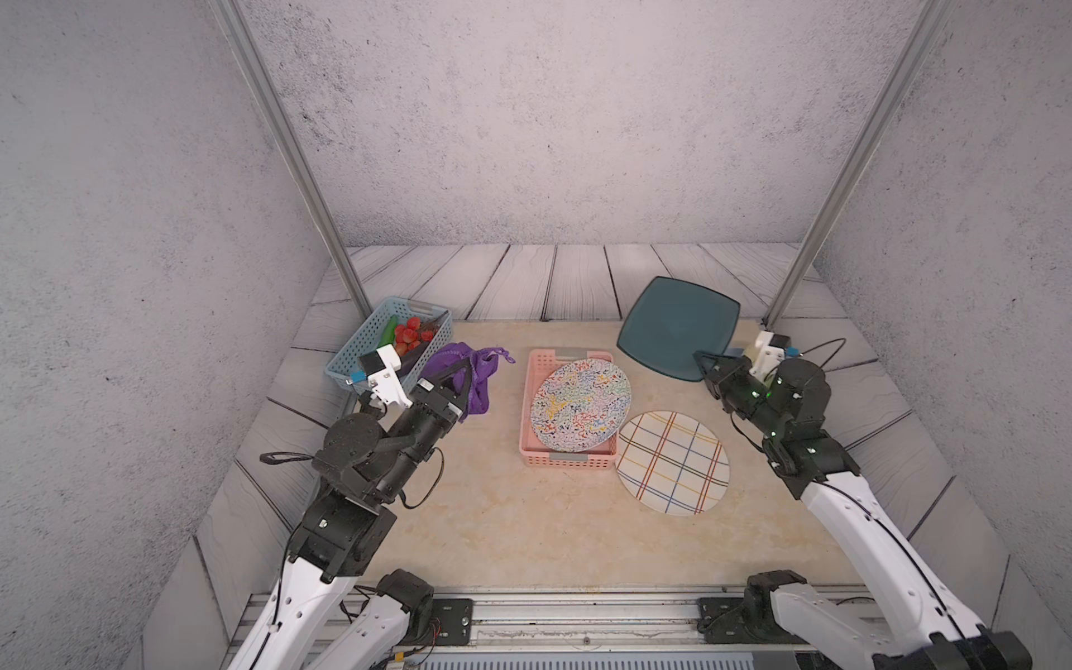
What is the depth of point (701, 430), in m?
0.998
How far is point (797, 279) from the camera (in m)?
1.130
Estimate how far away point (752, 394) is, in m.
0.634
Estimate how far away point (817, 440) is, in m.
0.578
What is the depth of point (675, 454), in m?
0.958
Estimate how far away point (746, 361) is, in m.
0.646
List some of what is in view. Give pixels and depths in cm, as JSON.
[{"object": "pink perforated plastic basket", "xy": [535, 449], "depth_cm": 96.9}]
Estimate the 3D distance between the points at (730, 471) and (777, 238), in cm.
59.7
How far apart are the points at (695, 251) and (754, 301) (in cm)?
27.8
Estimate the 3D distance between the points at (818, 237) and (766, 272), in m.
0.152
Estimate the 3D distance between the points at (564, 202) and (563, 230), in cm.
7.5
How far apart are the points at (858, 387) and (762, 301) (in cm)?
38.1
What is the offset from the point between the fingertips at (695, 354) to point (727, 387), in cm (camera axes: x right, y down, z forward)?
1.9, 5.2, -8.8
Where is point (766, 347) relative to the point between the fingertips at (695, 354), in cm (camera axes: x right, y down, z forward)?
9.0, -1.2, -6.8
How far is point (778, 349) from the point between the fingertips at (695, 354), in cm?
13.0
